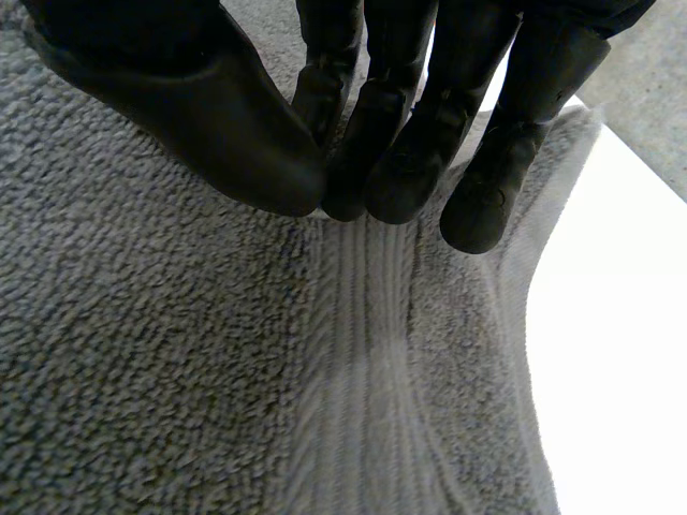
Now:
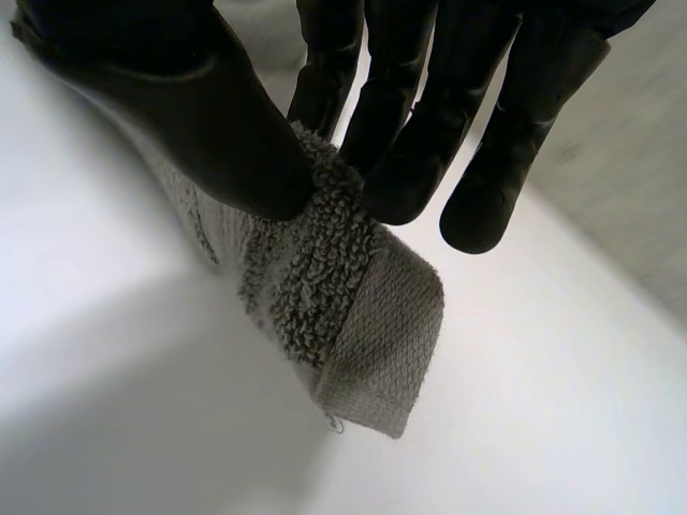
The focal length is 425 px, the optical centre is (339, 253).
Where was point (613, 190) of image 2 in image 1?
out of view
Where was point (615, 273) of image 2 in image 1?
out of view
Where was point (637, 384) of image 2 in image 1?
out of view
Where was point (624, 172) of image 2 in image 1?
out of view
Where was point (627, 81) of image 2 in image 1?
out of view
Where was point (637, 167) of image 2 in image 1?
out of view
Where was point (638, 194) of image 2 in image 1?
out of view
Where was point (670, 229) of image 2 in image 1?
out of view
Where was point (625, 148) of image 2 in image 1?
out of view
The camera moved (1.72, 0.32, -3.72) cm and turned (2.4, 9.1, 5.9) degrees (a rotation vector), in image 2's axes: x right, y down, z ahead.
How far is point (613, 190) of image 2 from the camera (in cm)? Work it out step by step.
Same point in image 1: out of view, so can't triangulate
Estimated depth ≈ 55.7 cm
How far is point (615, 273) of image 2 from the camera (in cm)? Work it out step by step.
Same point in image 1: out of view, so can't triangulate
Estimated depth ≈ 50.2 cm
